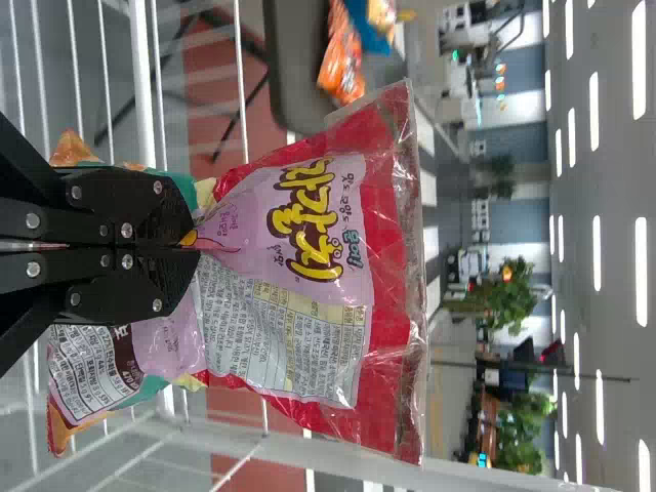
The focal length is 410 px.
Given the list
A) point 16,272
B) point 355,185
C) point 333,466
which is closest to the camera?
point 16,272

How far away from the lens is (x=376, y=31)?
1291 mm

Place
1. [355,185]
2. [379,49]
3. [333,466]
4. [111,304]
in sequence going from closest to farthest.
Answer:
[111,304] → [355,185] → [333,466] → [379,49]

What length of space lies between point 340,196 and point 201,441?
0.841 ft

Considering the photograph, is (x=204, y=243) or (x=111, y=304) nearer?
(x=111, y=304)

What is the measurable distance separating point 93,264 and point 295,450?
0.725ft

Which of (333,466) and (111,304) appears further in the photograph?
(333,466)

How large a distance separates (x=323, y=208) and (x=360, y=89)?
1105mm

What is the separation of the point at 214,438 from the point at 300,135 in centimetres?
77.8

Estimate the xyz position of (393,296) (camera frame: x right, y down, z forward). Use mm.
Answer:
(24, 21, 160)

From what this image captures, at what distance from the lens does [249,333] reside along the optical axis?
169 mm

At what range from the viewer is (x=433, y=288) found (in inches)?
243.07

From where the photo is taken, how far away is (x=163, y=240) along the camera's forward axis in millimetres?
153

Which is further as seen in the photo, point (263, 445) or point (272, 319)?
point (263, 445)

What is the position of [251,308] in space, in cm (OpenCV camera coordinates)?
(-3.3, 2.7, 16.7)

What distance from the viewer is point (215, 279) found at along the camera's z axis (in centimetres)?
16.9

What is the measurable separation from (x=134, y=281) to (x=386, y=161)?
103mm

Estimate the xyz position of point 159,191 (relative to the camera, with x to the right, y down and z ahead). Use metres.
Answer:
(-0.064, -0.020, 0.150)

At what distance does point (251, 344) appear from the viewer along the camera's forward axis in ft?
0.554

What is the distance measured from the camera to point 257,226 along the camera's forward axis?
0.162 m

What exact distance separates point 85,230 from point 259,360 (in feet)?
0.276

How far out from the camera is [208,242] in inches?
6.53

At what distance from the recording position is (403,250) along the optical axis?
0.160 m
